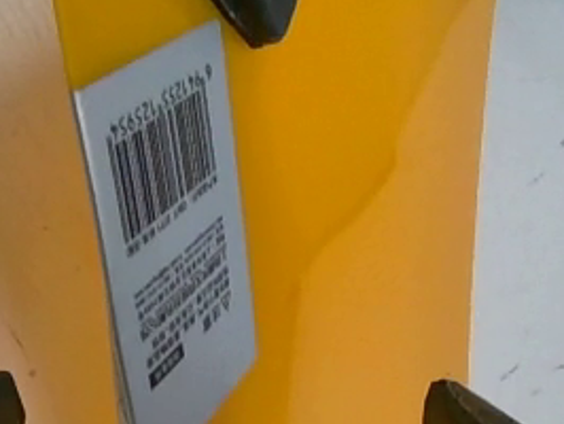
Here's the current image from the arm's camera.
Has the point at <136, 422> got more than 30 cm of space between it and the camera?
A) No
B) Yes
A)
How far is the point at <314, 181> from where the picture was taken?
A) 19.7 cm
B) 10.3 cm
A)
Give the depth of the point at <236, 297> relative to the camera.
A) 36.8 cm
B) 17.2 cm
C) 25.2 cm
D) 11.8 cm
B)
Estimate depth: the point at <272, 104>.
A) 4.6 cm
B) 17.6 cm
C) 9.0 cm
B)
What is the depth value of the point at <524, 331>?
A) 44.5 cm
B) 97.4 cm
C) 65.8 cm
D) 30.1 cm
A)
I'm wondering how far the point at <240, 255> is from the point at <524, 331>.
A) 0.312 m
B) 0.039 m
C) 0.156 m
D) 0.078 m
A)
